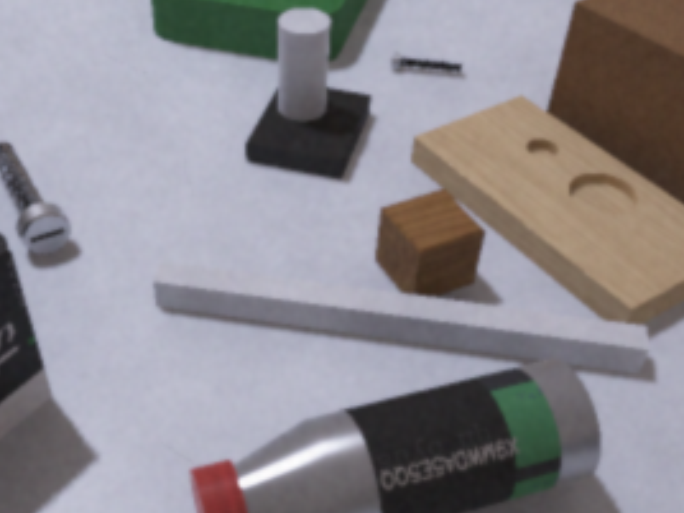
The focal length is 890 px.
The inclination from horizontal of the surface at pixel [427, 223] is 0°.
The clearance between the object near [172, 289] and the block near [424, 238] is 0.7 centimeters.
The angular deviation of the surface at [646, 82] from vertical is 0°.
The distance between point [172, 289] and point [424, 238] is 10.6 centimeters.
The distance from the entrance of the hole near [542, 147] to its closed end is 0.6 centimeters.
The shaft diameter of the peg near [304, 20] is 2.5 centimeters.
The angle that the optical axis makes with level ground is 42°.
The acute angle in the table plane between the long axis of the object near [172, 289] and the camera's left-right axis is 8°.
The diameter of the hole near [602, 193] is 3.1 centimeters.
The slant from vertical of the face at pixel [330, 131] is 90°.
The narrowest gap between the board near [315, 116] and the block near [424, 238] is 5.9 centimeters.
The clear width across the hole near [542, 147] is 1.6 centimeters.
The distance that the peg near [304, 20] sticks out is 4.8 centimeters.
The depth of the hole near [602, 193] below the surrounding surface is 0.6 centimeters.
